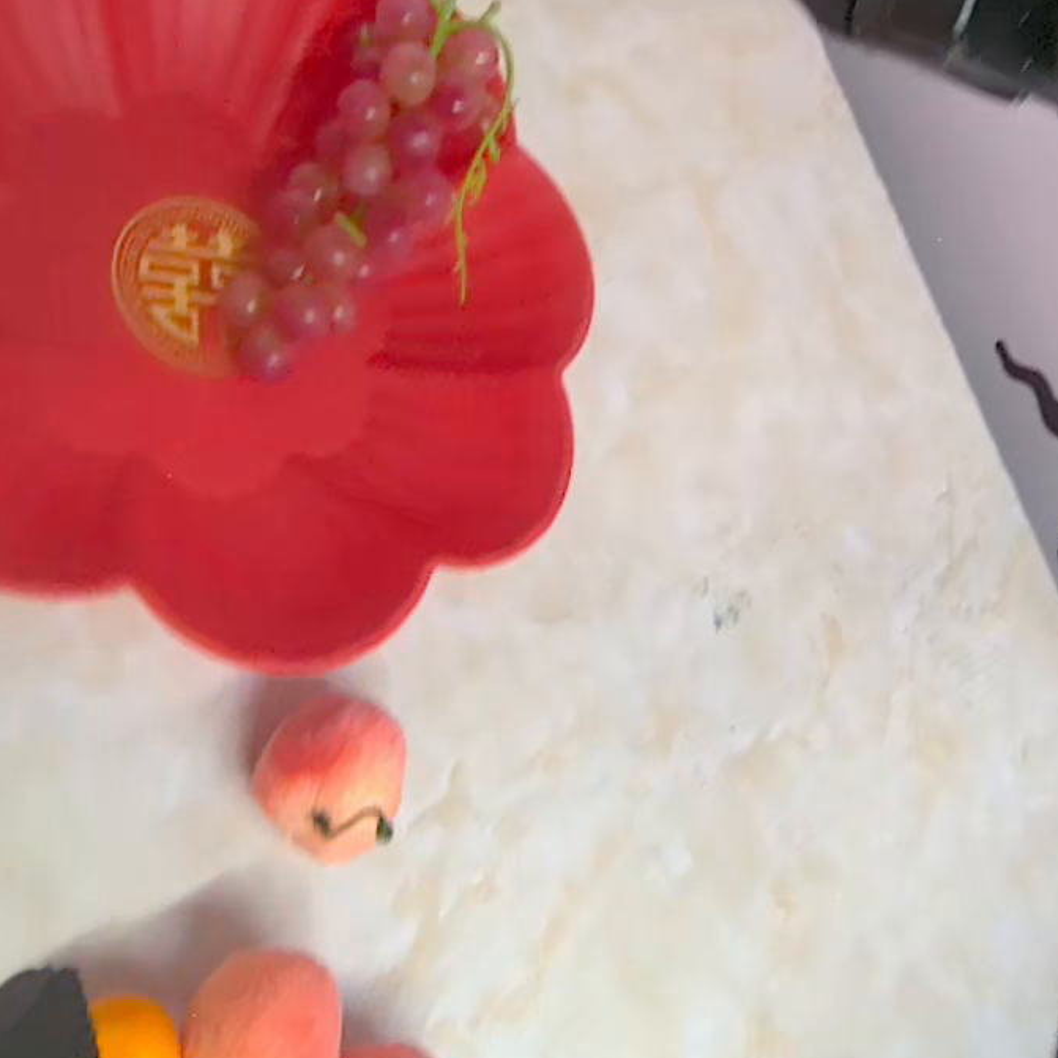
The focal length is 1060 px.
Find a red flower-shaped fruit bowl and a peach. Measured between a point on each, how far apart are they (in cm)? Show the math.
Red flower-shaped fruit bowl: pixel (0, 131), depth ≈ 32.4 cm
Peach: pixel (336, 748), depth ≈ 29.7 cm
Difference across the image ≈ 20.1 cm
Depth difference = 32.4 − 29.7 = 2.7 cm
Distance = √(difference across the image² + depth difference²) = √(20.1² + 2.7²) = 20.3 cm
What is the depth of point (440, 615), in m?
0.371
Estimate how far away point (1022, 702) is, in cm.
56.1
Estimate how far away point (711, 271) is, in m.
0.521
